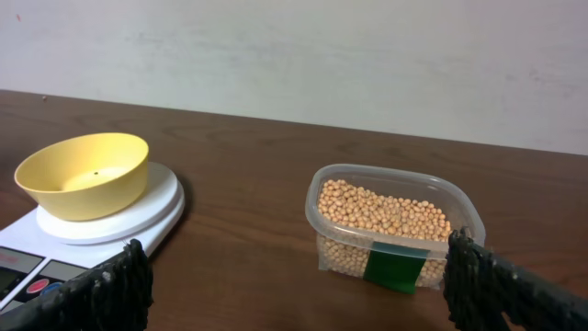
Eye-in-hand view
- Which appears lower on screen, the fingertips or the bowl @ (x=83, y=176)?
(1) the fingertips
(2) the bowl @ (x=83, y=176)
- 1
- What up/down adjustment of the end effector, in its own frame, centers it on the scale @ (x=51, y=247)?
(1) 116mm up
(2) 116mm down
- 2
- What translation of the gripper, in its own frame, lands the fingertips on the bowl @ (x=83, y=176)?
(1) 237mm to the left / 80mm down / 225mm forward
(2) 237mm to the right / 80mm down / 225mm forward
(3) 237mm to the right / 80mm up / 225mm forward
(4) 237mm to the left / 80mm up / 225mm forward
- 1
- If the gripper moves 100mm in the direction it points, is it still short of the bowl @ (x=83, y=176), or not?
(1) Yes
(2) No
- 1
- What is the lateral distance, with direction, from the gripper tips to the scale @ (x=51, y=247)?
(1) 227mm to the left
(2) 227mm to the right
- 1
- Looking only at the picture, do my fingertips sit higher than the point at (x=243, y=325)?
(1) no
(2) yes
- 2
